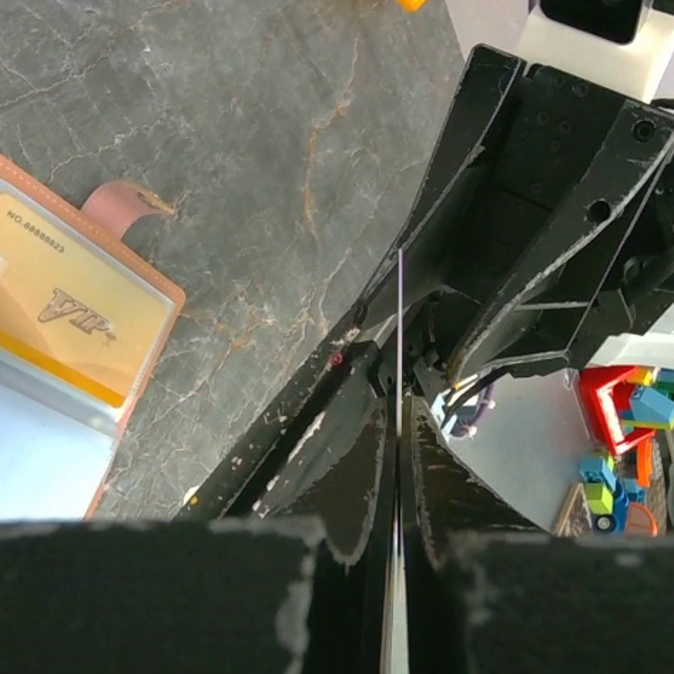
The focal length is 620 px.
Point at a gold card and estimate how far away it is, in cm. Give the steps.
Position in the image: (26, 288)
Edge pixels: (21, 357), (81, 243)
Size in the image = sqrt((81 - 21)**2 + (357 - 243)**2) = 129 px
Physical size ~ 5.4 cm
Distance from the camera = focal length * physical size / size in the image = 620 * 5.4 / 129 = 26.0 cm
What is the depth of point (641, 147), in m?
0.22
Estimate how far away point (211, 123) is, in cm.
34.1
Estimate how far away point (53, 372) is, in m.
0.25
